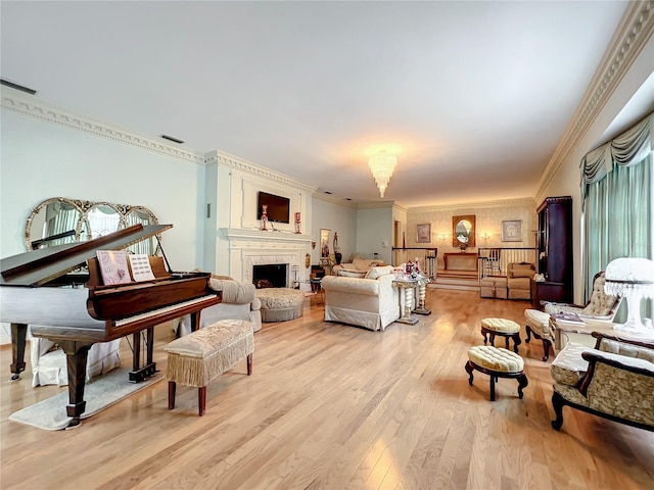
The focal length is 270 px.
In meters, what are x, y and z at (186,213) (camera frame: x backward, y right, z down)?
(-4.98, -2.59, -0.57)

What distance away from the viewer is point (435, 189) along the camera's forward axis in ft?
25.3

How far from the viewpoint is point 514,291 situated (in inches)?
271

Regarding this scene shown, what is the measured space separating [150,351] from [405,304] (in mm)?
3781

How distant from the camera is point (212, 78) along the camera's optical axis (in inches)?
109

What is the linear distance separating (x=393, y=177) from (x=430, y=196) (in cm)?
291

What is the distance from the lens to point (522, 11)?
1.92m

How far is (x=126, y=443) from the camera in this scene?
5.65 feet

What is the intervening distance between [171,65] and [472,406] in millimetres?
4057

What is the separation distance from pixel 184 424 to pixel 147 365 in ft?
3.23

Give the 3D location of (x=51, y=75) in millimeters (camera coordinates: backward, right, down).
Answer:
(-2789, -2840, -1754)

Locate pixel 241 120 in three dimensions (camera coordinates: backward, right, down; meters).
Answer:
(-3.73, -1.18, -1.71)

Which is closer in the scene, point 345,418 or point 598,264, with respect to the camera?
point 345,418

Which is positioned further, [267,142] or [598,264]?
[267,142]

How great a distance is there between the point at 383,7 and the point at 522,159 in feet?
15.4

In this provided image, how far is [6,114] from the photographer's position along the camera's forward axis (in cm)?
320

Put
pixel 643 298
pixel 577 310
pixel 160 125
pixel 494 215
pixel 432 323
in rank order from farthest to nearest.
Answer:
1. pixel 494 215
2. pixel 432 323
3. pixel 160 125
4. pixel 577 310
5. pixel 643 298

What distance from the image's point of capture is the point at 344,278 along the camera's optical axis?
438 cm

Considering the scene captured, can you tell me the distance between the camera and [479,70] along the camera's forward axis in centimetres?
258

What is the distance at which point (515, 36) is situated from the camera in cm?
214

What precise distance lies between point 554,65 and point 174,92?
12.7ft

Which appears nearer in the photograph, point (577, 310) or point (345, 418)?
point (345, 418)

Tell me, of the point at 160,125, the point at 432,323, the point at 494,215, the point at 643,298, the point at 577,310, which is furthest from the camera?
the point at 494,215
